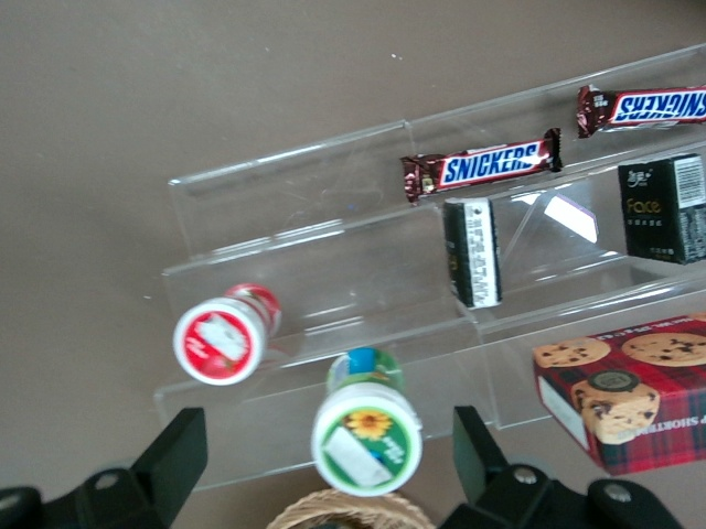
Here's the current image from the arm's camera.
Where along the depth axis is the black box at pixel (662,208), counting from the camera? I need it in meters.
About 0.288 m from the camera.
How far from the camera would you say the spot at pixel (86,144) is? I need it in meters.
0.423 m.
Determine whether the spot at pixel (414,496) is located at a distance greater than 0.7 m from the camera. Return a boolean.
False
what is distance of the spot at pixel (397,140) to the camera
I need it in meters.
Roughly 0.419 m.
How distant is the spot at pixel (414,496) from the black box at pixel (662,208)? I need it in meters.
Around 0.374 m.
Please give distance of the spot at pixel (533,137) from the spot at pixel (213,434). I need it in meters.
0.397 m
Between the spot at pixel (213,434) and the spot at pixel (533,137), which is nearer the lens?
I'd say the spot at pixel (213,434).
